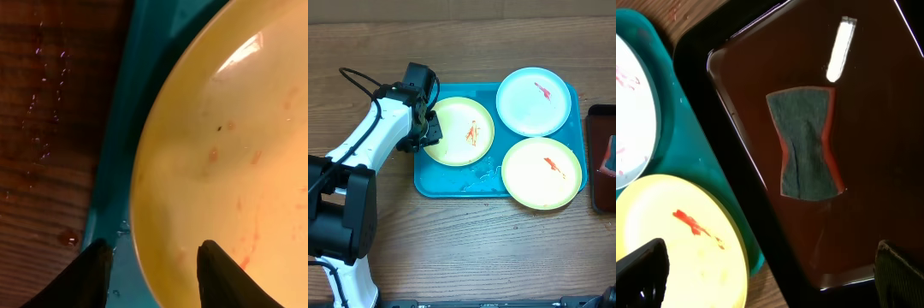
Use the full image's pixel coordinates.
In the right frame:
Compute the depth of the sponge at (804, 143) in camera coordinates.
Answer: The camera sees the sponge at (804, 143) at a depth of 22.1 cm.
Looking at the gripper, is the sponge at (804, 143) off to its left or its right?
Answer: In the photo, the sponge at (804, 143) is found to the right of the gripper.
